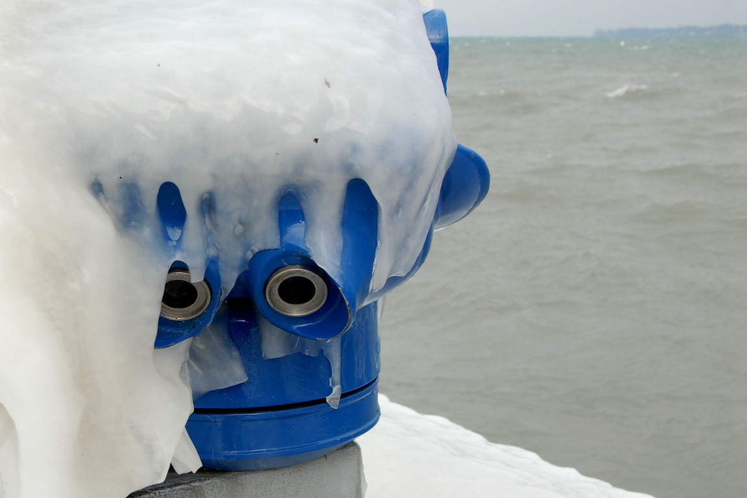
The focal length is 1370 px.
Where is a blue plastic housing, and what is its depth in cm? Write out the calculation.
Pixel: (315, 337)
Endpoints: (215, 466), (445, 16)
Apparent size = √((445 − 215)² + (466 − 16)²) = 505 px
Real size ≈ 38.0 cm
Distance from the camera = focal length × real size ÷ apparent size = 1370 × 38.0 ÷ 505 = 103.1 cm
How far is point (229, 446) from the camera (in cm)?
103.1
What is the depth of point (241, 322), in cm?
101.5
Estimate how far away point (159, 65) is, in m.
0.932
